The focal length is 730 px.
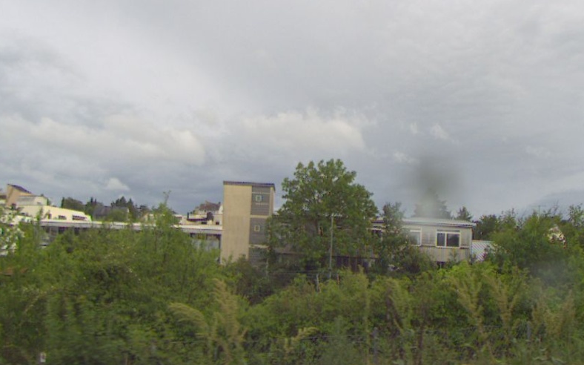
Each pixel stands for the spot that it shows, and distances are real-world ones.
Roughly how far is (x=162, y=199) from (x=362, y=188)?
41258 mm

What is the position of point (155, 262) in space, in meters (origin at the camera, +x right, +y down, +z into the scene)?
(-5.51, 3.09, 29.02)

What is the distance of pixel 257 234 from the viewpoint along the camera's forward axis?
2756 inches

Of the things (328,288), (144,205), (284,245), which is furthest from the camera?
(284,245)

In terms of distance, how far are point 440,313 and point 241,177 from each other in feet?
158

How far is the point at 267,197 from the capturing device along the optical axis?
7448 cm

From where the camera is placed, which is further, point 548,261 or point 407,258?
point 407,258

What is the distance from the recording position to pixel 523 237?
63.8 meters

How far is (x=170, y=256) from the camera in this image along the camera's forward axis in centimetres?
3344

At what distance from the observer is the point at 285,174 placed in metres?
71.7

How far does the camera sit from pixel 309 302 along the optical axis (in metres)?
27.3

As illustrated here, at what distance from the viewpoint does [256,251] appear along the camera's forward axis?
73.9 m

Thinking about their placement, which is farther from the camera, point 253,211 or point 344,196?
point 253,211

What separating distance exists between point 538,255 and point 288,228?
871 inches

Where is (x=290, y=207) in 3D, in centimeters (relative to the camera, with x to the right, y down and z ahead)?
(-24, 234, 6969)

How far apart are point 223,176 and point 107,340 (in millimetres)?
68072

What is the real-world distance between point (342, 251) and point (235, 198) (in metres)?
12.2

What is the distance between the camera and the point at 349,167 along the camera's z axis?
7113cm

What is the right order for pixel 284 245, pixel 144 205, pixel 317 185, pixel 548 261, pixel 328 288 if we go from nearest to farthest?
pixel 328 288
pixel 144 205
pixel 548 261
pixel 317 185
pixel 284 245

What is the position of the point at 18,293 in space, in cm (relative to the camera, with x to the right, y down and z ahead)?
(-1152, 449, 3018)

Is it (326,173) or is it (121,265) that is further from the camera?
(326,173)

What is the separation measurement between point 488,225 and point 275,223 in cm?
2006

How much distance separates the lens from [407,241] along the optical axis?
6950 centimetres
